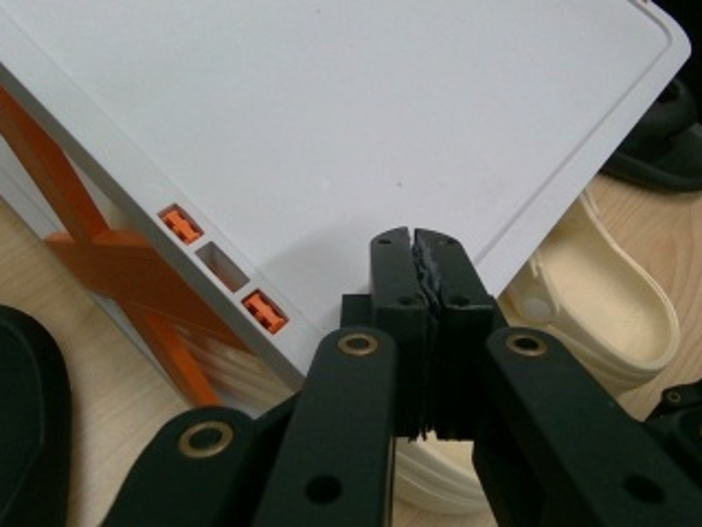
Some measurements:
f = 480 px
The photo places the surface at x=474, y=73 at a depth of 15.7 cm.
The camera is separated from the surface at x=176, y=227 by 10.4 cm.
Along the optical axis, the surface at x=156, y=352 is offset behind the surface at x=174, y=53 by 8.1 cm.
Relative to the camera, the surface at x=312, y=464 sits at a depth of 5.1 cm.
